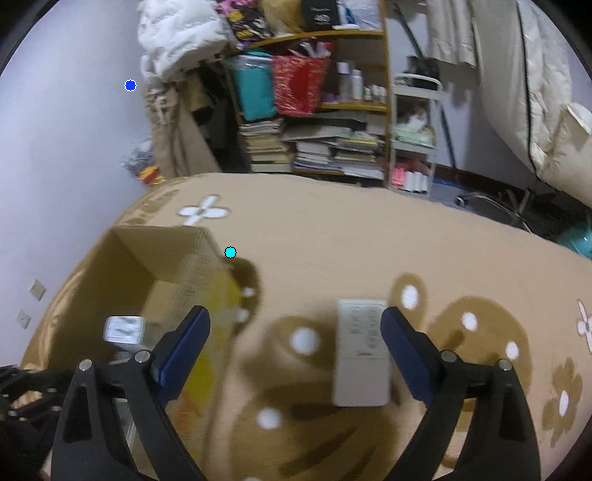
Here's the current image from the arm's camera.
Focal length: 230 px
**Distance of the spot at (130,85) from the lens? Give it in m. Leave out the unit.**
0.777

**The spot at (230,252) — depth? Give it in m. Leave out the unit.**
0.297

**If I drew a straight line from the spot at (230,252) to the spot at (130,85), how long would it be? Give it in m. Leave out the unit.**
1.306

